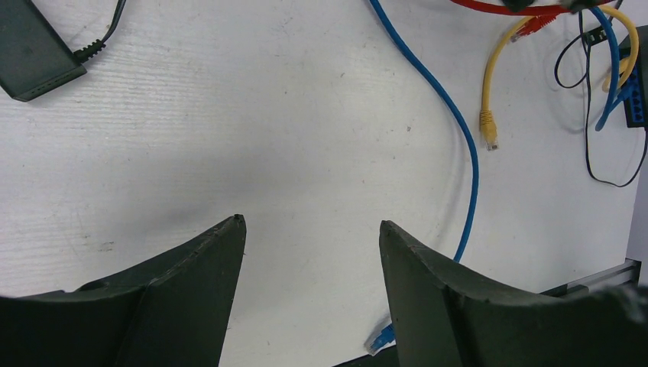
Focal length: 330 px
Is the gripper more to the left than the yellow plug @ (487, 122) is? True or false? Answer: True.
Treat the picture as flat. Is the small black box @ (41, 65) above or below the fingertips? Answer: Above.
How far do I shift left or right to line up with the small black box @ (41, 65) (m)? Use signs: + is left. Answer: +0.133
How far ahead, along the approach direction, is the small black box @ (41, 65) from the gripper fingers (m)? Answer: 0.065
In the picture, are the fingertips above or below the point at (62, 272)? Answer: Above.
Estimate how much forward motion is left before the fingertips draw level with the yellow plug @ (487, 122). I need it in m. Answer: 0.199
